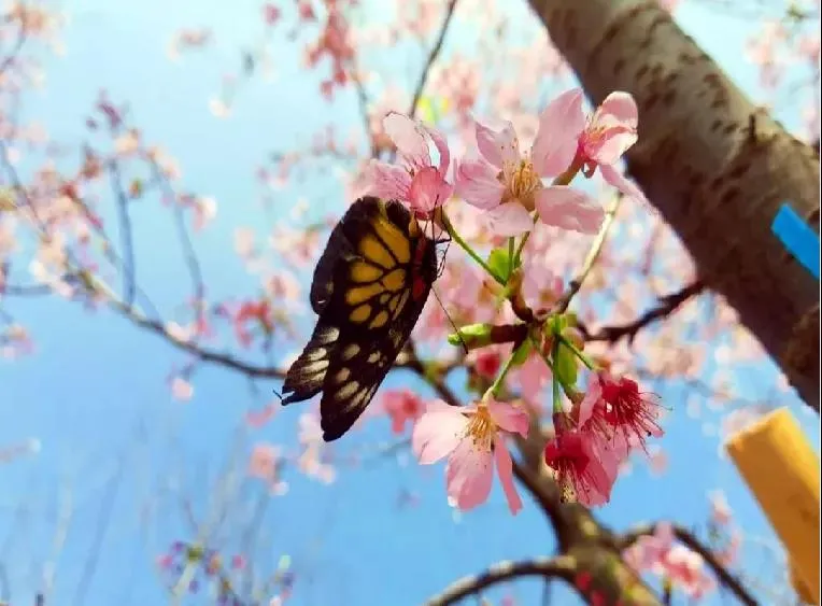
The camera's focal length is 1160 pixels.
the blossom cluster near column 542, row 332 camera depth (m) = 0.215
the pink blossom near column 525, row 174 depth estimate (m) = 0.206
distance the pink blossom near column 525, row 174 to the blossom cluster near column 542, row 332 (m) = 0.030
